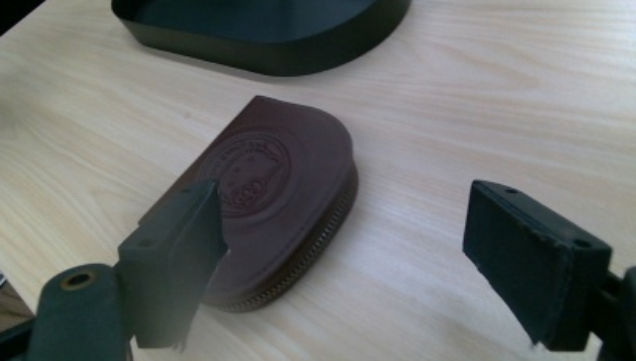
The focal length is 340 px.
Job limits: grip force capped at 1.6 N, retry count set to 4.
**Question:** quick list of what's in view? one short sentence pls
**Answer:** A dark brown zippered pouch and a dark tray on a light wood-grain table, with the two gripper jaws in front.

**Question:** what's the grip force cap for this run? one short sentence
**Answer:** The grip force is capped at 1.6 N.

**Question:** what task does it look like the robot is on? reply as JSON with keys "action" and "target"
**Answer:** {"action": "reach to grasp", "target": "brown zippered pouch"}

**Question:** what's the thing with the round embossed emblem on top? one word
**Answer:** Pouch

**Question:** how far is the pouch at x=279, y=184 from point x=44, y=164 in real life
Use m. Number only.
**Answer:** 0.224

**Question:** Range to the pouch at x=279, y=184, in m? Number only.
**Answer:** 0.160

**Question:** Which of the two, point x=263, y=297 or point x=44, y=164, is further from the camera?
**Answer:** point x=44, y=164

